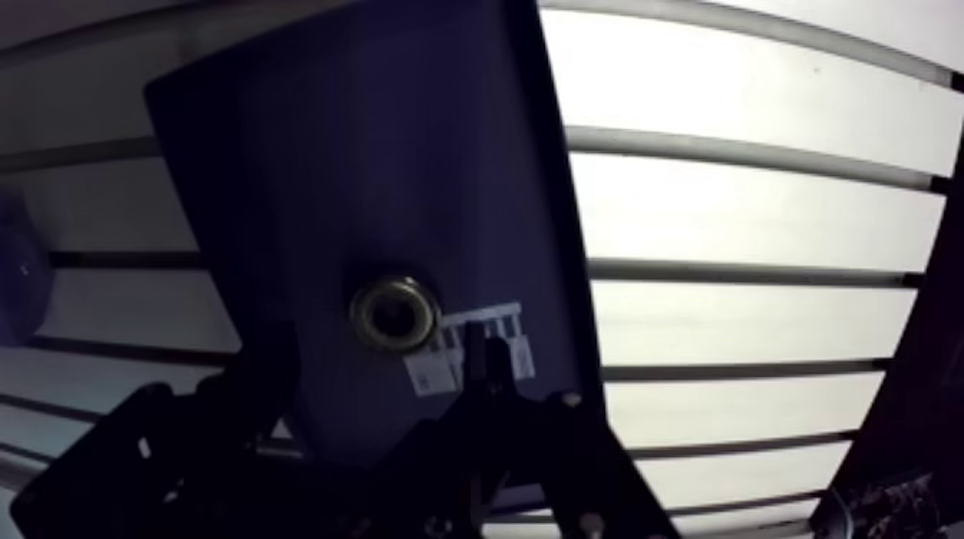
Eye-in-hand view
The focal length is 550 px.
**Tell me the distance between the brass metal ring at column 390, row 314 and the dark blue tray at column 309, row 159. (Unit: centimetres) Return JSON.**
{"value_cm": 6.4}

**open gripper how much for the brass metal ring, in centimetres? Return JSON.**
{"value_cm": 3.4}

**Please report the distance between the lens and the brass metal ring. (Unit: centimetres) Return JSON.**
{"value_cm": 20.2}

